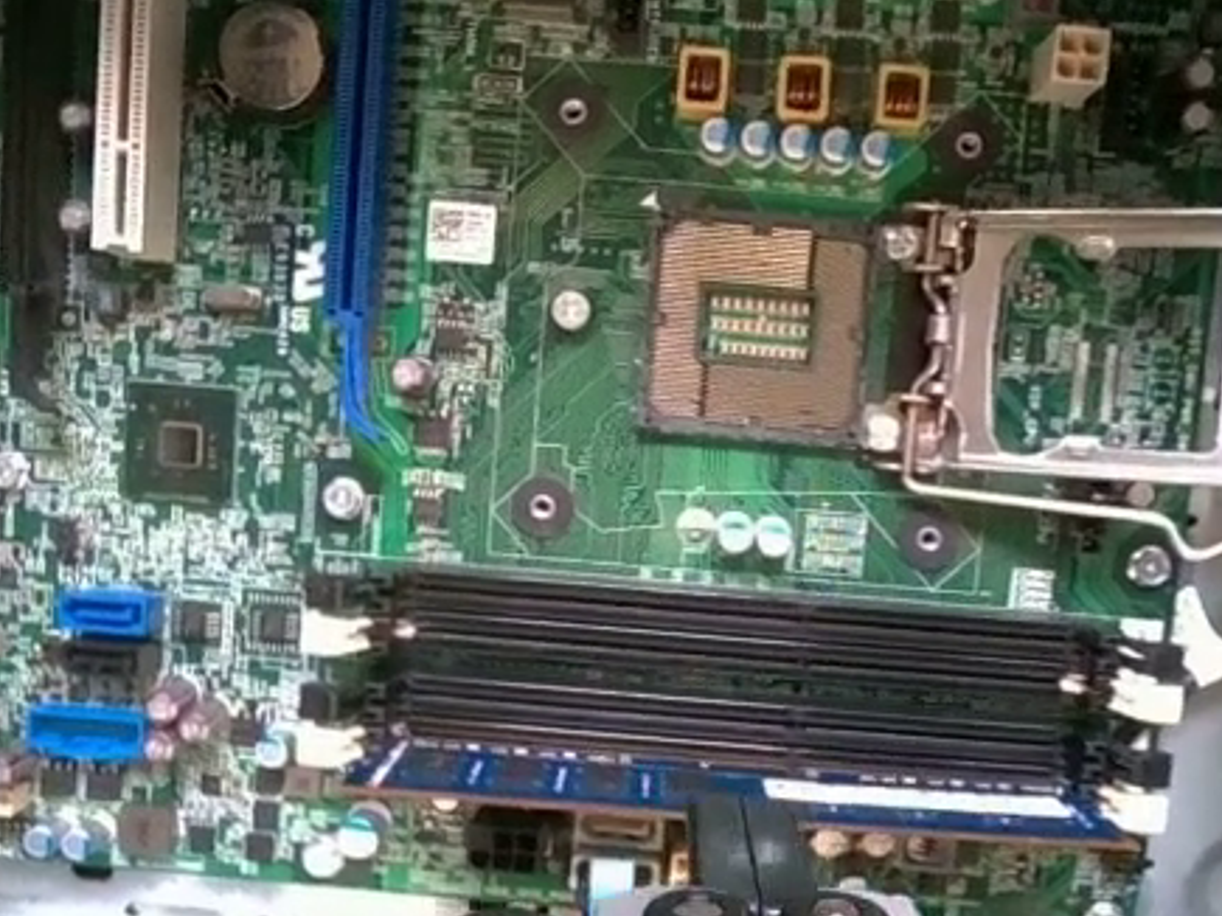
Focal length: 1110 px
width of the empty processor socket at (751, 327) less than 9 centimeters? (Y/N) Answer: Y
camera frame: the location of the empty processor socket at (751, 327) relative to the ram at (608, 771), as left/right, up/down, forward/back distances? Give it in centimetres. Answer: 2.7 to the right / 8.3 up / 0.6 forward
